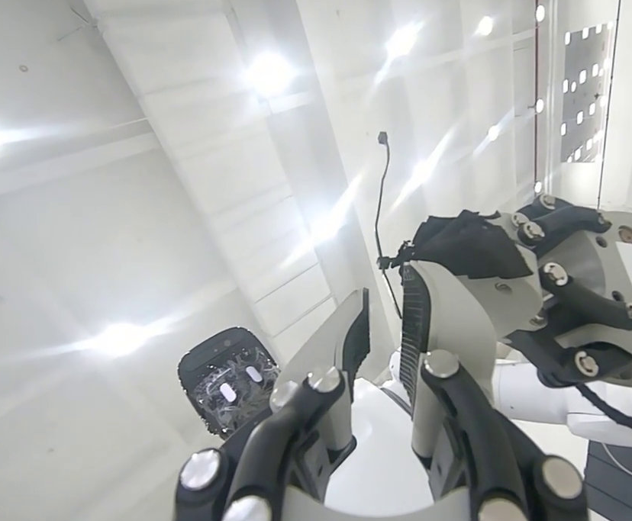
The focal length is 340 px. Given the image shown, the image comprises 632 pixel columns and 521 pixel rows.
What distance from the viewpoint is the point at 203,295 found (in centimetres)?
555.0

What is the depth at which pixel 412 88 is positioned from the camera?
18.680ft

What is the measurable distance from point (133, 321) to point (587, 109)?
8.852 metres

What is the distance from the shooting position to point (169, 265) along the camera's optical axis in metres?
5.316

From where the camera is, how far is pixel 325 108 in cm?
532.7

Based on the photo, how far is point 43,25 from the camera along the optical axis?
464.4 centimetres

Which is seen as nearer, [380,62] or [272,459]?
[272,459]

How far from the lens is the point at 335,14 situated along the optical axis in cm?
515.8

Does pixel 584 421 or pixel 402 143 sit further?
pixel 402 143

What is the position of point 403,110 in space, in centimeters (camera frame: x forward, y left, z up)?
(573.3, -153.1, 250.4)

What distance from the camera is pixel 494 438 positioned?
6.2 centimetres

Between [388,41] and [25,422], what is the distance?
6.831 meters

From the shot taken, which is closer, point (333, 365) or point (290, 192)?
point (333, 365)

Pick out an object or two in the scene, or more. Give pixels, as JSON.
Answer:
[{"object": "strap", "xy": [381, 197]}]

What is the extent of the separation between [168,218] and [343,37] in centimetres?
363.4

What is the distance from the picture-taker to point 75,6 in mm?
4726

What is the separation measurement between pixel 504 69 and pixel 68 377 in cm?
841.9

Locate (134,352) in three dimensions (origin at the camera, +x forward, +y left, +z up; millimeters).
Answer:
(4851, 2254, -1218)
